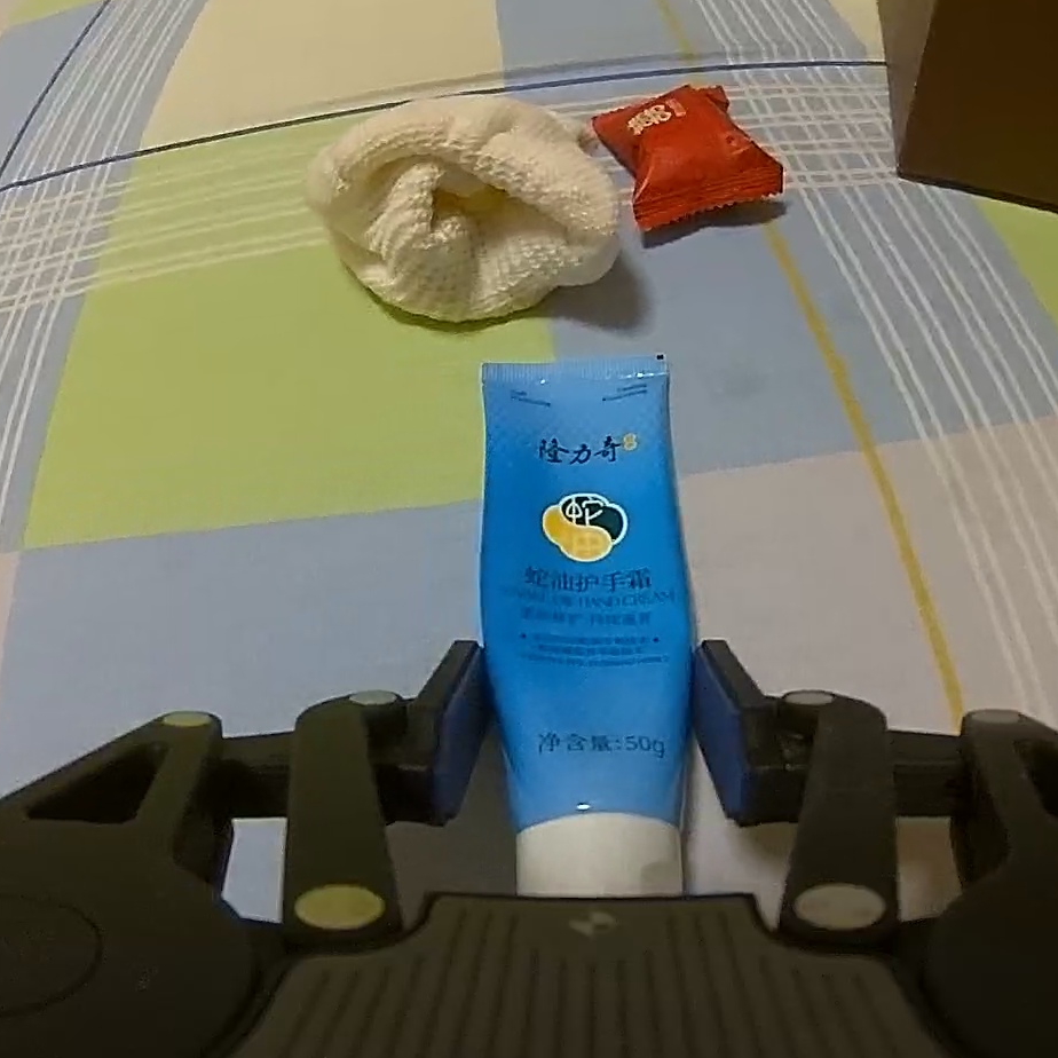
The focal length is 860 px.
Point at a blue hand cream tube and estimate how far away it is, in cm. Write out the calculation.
Position in the image: (586, 603)
Edges: (483, 632), (691, 624)
Span in pixels = sqrt((691 - 483)**2 + (632 - 624)**2) = 208 px
Physical span ~ 3.8 cm
Depth = focal length * physical span / span in pixels = 860 * 3.8 / 208 = 15.7 cm
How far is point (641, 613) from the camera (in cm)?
15.6
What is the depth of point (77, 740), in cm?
16.0
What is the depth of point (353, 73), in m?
0.30
